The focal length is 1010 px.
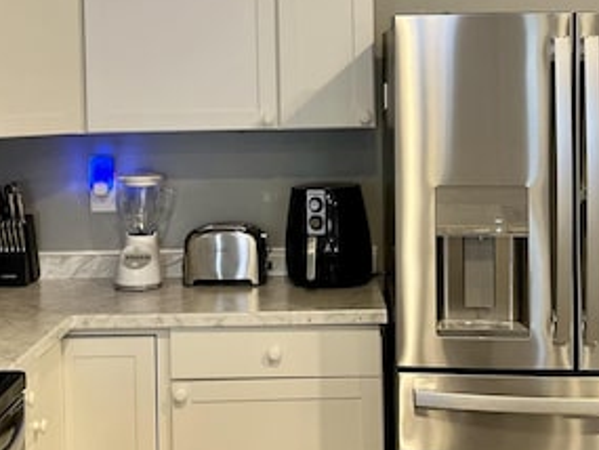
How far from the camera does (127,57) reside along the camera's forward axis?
295 centimetres

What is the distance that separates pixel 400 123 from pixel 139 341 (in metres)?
0.92

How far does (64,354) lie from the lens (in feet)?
8.94

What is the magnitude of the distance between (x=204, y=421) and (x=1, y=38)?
1.21 m

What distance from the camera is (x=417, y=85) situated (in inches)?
97.1

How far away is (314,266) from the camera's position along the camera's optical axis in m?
2.99

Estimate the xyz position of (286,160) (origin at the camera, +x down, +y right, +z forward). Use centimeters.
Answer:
(-21, -4, 326)

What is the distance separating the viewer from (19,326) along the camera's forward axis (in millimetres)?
2619

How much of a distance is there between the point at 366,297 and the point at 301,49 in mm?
747

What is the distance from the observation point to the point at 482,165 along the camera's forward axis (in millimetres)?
2457

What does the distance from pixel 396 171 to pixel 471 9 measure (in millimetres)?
951

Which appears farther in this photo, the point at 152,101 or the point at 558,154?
the point at 152,101

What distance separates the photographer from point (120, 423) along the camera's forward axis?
275 cm

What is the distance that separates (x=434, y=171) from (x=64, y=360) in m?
1.11

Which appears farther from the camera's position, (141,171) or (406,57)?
(141,171)

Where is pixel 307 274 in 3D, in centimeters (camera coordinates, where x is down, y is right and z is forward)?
(14, 2, 299)

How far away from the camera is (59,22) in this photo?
292 centimetres

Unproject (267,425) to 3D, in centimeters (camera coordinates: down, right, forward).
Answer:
(53, -8, 274)

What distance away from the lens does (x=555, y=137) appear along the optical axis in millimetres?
2428

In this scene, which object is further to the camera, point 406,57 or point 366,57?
point 366,57

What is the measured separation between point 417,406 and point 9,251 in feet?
4.59
